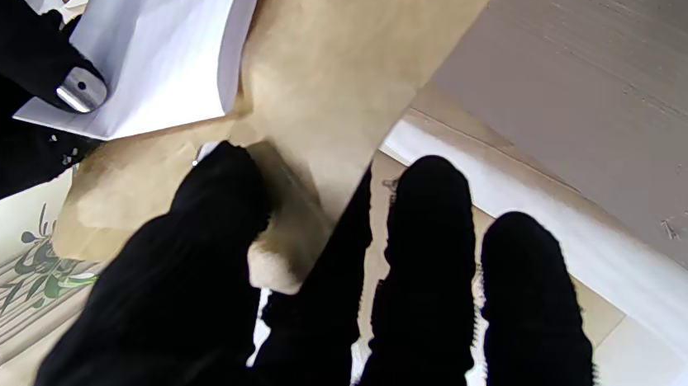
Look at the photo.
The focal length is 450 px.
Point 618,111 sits 35 cm from the camera.
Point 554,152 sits 46 cm from the camera.
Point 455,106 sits 56 cm from the camera.
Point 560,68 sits 36 cm from the camera.
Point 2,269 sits 67 cm from the camera.
